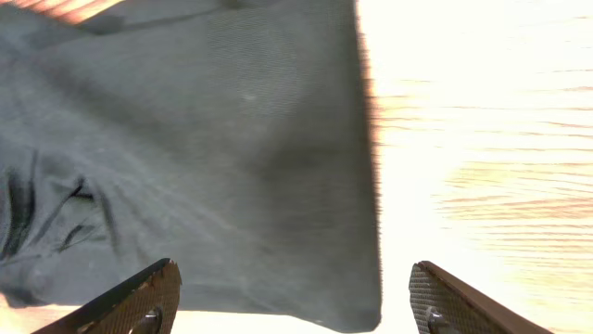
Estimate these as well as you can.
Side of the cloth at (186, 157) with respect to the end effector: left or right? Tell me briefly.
Going by the photo, left.
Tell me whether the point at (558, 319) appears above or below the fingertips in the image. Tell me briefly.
In the image, the point at (558, 319) is below the fingertips.
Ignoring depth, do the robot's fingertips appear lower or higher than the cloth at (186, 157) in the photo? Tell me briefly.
In the photo, the robot's fingertips appear lower than the cloth at (186, 157).
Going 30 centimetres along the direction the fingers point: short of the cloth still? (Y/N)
N
